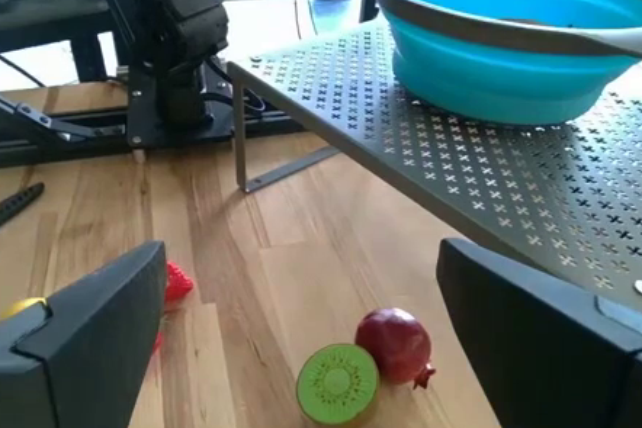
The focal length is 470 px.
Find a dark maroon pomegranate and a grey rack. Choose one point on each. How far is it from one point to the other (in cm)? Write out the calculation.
Dark maroon pomegranate: pixel (394, 341), depth ≈ 29.4 cm
Grey rack: pixel (519, 190), depth ≈ 25.8 cm
Gap across the image ≈ 11.3 cm
Depth gap = 29.4 - 25.8 = 3.6 cm
Distance = √(gap across the image² + depth gap²) = √(11.3² + 3.6²) = 11.9 cm
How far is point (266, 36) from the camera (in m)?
2.545
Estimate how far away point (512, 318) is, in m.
0.080
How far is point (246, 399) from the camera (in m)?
0.302
